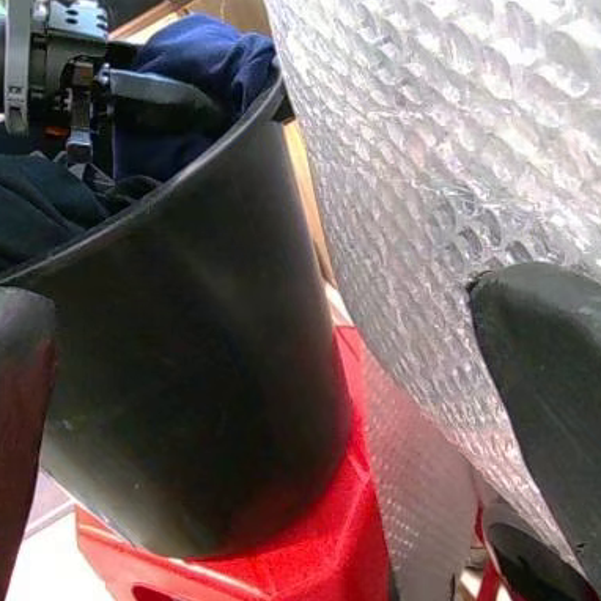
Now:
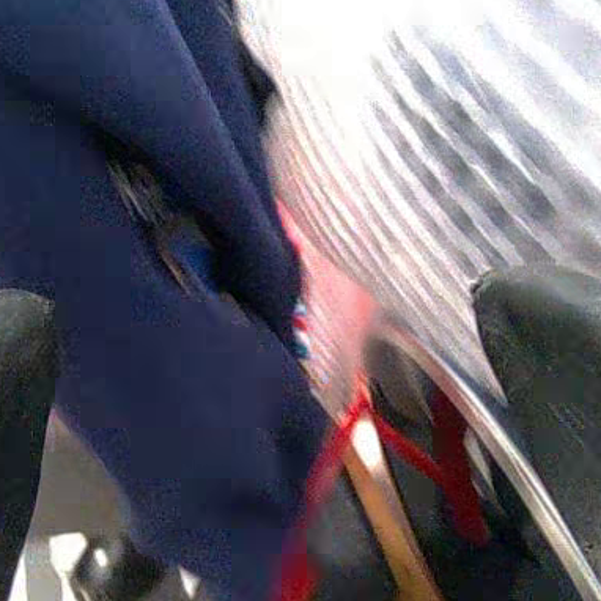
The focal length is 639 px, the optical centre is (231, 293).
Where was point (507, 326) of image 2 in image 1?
on the gripper
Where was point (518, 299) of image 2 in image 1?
on the gripper
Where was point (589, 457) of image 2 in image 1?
on the gripper
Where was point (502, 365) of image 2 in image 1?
on the gripper
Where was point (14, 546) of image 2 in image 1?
on the gripper
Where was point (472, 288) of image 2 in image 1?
on the gripper
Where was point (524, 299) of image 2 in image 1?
on the gripper
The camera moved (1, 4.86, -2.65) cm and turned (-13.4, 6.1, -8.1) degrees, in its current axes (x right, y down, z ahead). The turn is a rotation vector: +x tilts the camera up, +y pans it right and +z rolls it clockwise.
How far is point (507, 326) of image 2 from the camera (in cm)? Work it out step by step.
In image 1: it moves with the camera, so can't triangulate
Depth ≈ 9.0 cm
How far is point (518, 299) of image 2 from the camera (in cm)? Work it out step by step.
In image 1: it moves with the camera, so can't triangulate
Depth ≈ 8.7 cm
